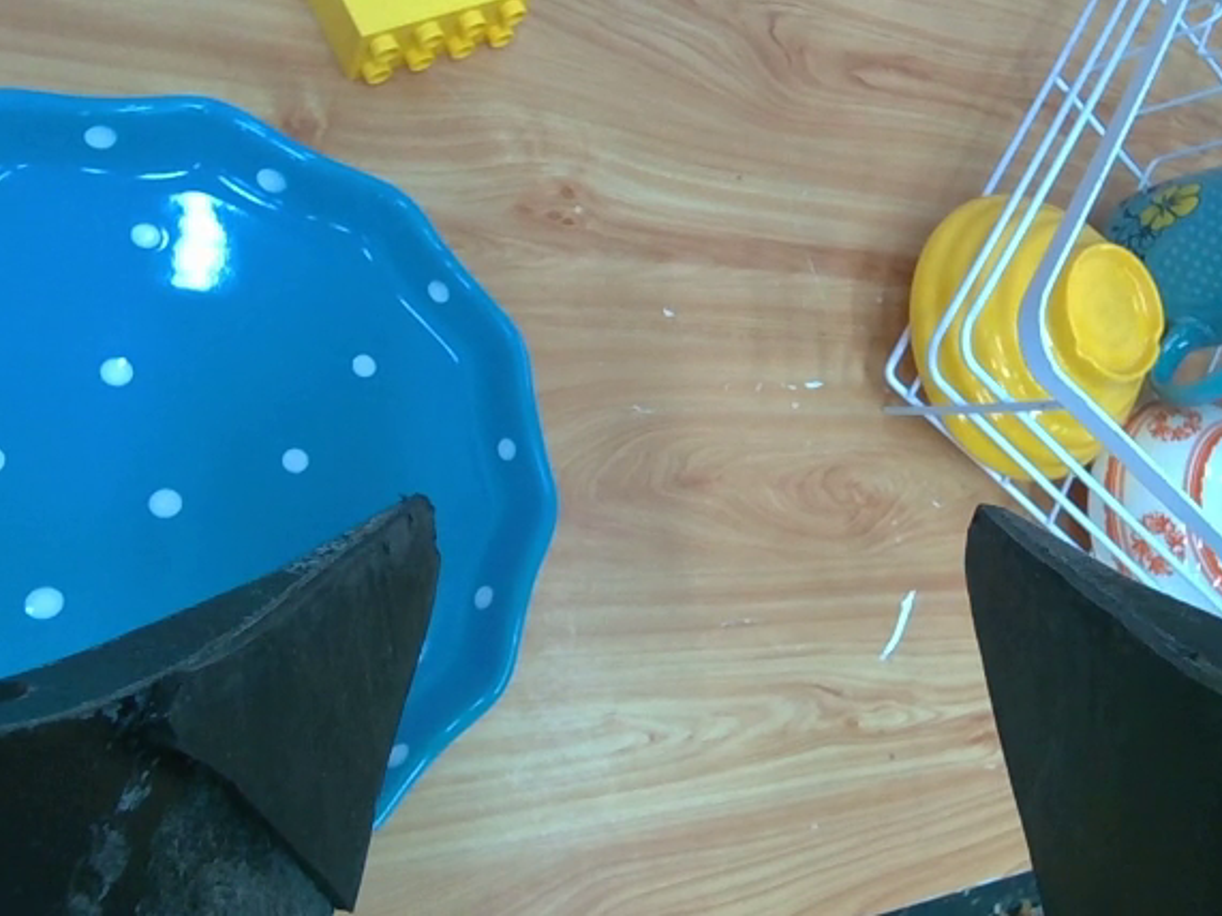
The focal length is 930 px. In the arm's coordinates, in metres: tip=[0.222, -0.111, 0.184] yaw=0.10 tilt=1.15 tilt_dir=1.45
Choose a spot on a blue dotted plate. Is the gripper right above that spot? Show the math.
Blue dotted plate: pixel (43, 382)
Spot straight below the gripper: (491, 552)
Offset right in the image ≈ -0.112 m
Offset up in the image ≈ 0.036 m
Image right, in the arm's axes = (cos(yaw), sin(yaw)) = (cos(0.10), sin(0.10)) = (0.995, 0.100)
Image up, in the arm's axes = (-sin(yaw), cos(yaw)) = (-0.100, 0.995)
Move = offset right × image right + offset up × image up = -0.112 × (0.995, 0.100) + 0.036 × (-0.100, 0.995) = (-0.115, 0.025) m
Target = tip + move = (0.222, -0.111) + (-0.115, 0.025) = (0.107, -0.086) m
Distance to move = √((-0.115)² + 0.025²) = 0.118 m
Lined up (within 0.02 m)? 0.118 ≥ 0.02, so no
